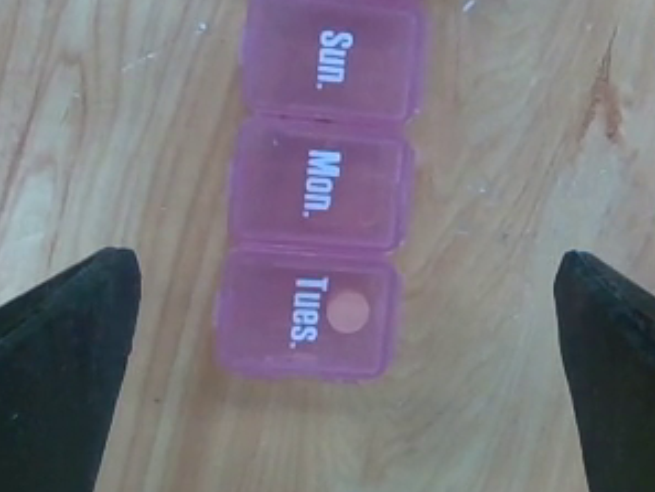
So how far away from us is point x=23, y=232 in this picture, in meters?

Somewhere near 0.202m.

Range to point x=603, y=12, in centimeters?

21.0cm, roughly.

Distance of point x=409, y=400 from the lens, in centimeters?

Its depth is about 22.2cm.

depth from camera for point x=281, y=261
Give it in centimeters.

Roughly 18.8cm.

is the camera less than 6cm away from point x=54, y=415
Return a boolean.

false

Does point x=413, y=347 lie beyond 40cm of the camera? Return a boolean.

false

